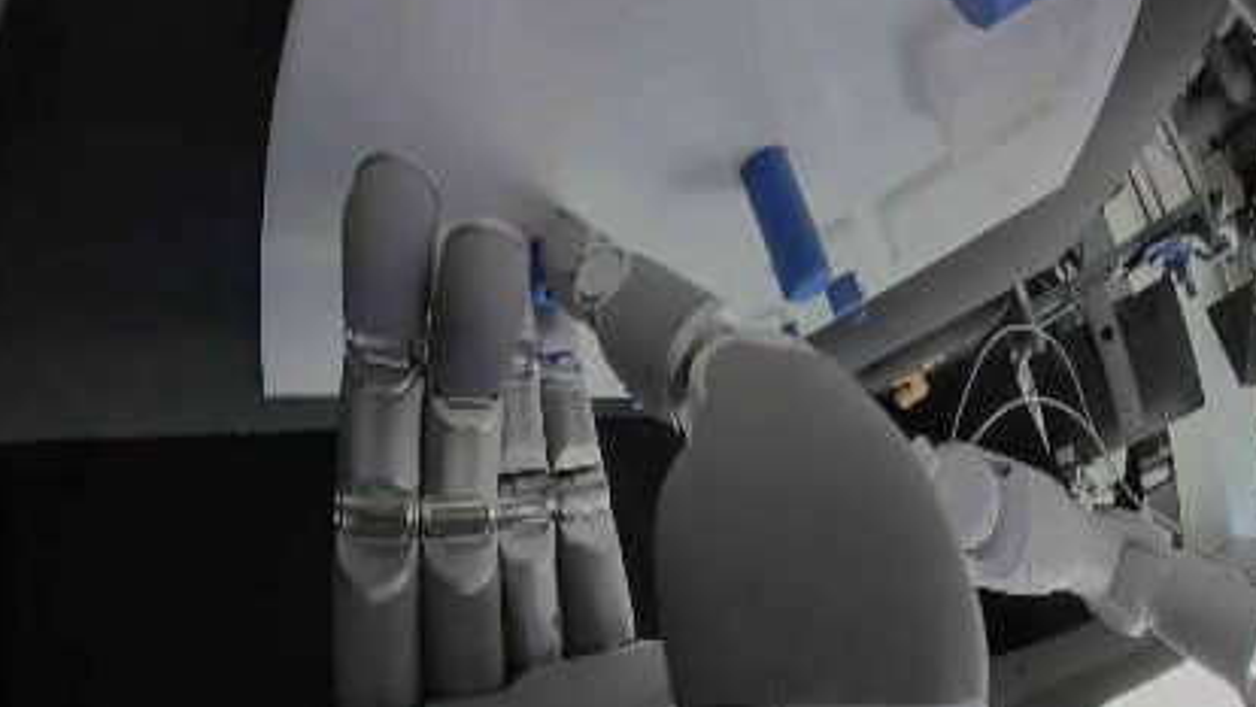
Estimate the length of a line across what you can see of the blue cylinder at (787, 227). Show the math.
True size ≈ 3.9 cm
Endpoints: (761, 153), (811, 296)
Size in pixels = √((811 − 761)² + (296 − 153)²) = 151 px
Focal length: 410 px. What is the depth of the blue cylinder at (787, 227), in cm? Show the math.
Depth = focal length × true size ÷ size in pixels = 410 × 3.9 ÷ 151 = 10.6 cm
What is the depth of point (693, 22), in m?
0.078
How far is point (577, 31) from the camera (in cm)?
7.1
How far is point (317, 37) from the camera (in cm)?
4.8
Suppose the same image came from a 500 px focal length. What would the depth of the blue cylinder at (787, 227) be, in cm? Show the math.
Depth = focal length × true size ÷ size in pixels = 500 × 3.9 ÷ 151 = 12.9 cm
